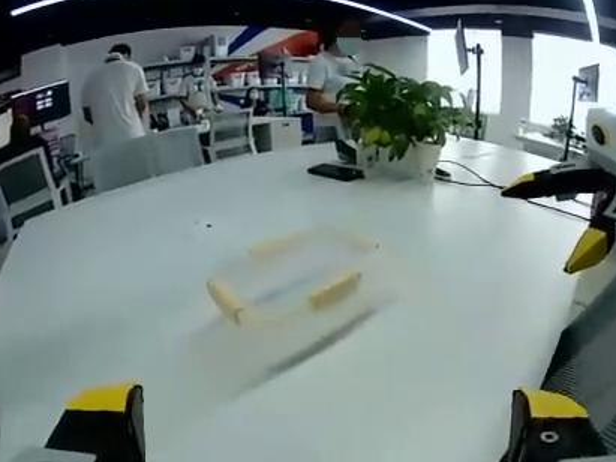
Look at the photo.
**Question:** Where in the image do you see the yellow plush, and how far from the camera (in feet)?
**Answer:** The camera can't see the yellow plush from here.

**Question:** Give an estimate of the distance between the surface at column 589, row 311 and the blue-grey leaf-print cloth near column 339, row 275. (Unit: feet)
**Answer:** I can't find the blue-grey leaf-print cloth in this picture.

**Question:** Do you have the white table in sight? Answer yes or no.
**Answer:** yes

